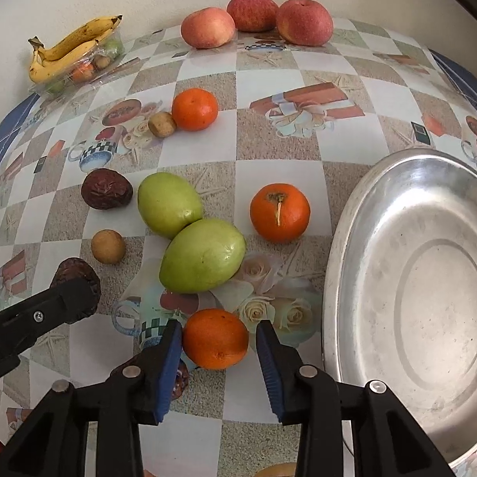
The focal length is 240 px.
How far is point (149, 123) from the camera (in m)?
0.176
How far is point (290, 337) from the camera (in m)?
0.134
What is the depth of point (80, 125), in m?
0.228
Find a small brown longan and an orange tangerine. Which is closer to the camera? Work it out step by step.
Small brown longan: at (108, 246), depth ~ 15.2 cm
Orange tangerine: at (216, 338), depth ~ 10.8 cm
Comparison: 10.8 < 15.2
Answer: orange tangerine
